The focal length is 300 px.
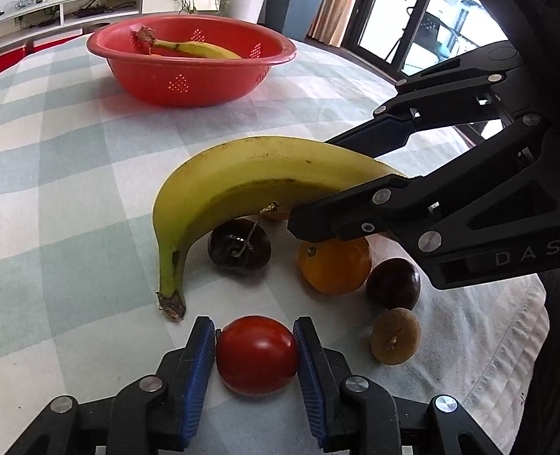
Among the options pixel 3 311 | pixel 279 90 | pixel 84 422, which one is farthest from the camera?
pixel 279 90

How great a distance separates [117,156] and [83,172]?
2.7cm

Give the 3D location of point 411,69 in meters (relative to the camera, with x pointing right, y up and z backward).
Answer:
(1.125, 1.334, -2.119)

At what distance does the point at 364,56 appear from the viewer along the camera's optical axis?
2.341m

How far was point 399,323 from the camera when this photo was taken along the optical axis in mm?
131

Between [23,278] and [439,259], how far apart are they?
18.1 centimetres

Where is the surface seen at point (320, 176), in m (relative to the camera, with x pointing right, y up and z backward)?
(0.017, 0.021, -0.125)

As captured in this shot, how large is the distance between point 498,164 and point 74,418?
0.140 m

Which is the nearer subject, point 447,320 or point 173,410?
point 173,410

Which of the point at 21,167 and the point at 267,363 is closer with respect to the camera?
the point at 267,363

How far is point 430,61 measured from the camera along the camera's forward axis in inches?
78.56

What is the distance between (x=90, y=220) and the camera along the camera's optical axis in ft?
0.486

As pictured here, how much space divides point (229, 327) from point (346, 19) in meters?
2.808

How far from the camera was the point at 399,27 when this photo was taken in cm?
202.7

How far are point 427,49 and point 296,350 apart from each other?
105.82 inches

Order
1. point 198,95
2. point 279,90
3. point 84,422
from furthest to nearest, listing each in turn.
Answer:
point 279,90 → point 198,95 → point 84,422

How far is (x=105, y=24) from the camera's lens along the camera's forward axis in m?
1.376

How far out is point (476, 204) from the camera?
0.247 ft

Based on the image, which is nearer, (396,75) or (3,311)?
(3,311)

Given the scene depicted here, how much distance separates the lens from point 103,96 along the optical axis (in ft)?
0.768

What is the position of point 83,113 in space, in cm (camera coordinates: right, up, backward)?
(-16.8, 10.4, -21.0)

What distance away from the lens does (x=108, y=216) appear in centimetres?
15.3

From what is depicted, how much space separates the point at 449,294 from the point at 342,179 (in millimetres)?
122
